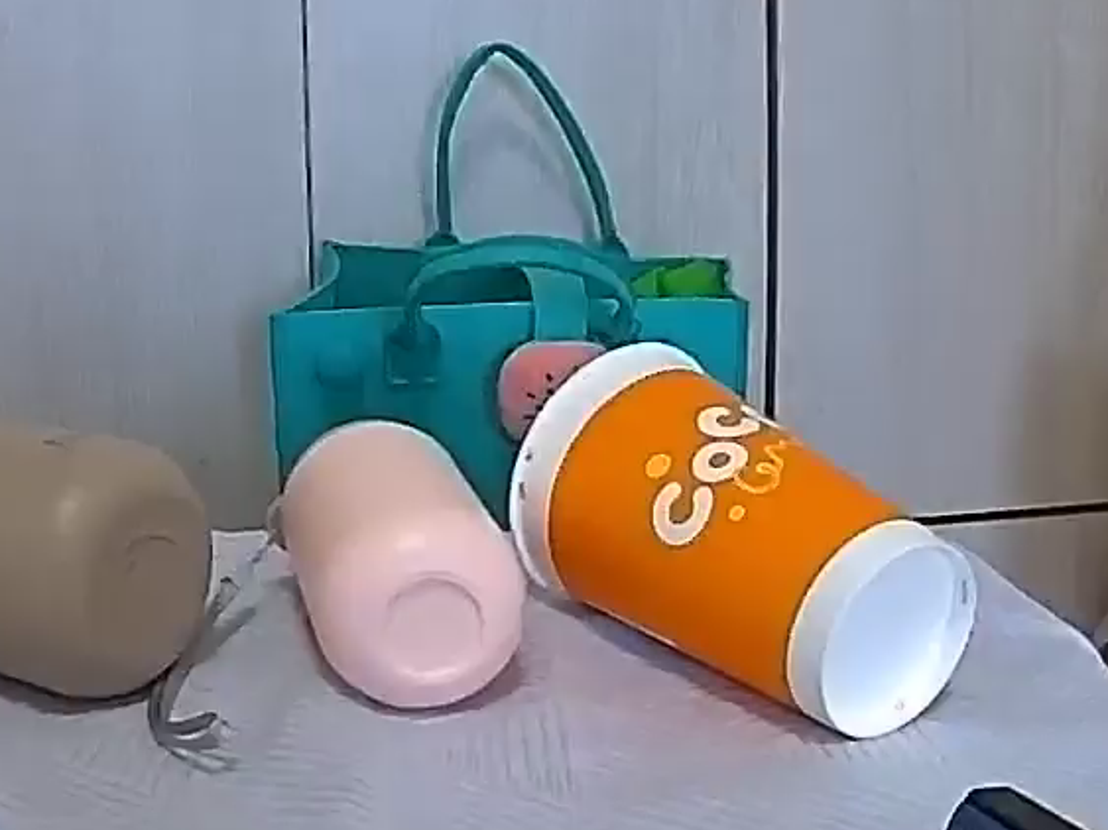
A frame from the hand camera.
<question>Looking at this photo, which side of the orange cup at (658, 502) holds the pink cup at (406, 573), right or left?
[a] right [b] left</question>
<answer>[b]</answer>
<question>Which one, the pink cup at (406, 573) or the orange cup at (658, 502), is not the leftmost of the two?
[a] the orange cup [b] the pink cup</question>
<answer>[a]</answer>
